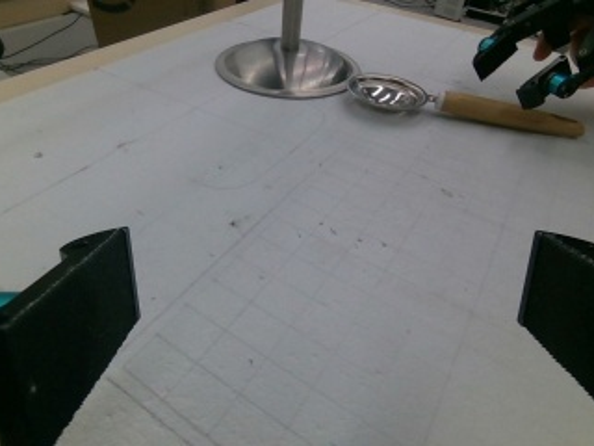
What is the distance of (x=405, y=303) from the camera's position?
205mm

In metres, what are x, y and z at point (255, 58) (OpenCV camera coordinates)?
(-0.043, -0.168, 0.410)

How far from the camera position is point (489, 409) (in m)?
0.169

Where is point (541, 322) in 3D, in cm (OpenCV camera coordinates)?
(5.2, 2.1, 8.7)

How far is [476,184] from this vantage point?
28.8 cm

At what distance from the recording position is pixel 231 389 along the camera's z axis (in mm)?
165

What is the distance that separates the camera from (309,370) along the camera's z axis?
17.4 centimetres

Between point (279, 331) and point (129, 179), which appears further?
point (129, 179)

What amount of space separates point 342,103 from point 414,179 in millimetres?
119

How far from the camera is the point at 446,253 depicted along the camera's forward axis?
234 mm

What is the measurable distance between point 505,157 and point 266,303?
235mm

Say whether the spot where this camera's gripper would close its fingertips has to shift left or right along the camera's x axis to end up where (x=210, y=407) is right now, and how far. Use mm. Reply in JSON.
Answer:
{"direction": "left", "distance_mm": 41}

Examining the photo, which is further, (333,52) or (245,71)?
(333,52)

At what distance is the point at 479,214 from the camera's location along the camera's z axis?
264 millimetres

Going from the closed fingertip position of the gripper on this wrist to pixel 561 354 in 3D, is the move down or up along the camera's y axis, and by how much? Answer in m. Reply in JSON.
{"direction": "down", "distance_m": 0.019}

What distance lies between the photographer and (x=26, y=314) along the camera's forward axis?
0.057 metres

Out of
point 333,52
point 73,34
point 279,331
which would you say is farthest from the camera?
point 73,34

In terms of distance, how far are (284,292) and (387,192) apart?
4.35 inches

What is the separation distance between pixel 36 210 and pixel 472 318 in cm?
24.9

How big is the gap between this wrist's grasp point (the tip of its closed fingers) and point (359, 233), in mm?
130

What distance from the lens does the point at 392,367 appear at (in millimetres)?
179

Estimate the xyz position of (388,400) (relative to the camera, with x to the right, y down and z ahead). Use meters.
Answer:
(0.038, 0.074, 0.168)

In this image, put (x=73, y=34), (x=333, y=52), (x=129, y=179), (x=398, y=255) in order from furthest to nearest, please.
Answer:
(x=73, y=34), (x=333, y=52), (x=129, y=179), (x=398, y=255)

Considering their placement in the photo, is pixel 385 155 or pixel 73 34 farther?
pixel 73 34

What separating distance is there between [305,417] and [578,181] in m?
0.274

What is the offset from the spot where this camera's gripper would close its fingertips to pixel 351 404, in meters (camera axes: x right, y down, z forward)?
(0.015, 0.067, 0.052)

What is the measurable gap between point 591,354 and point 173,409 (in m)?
0.141
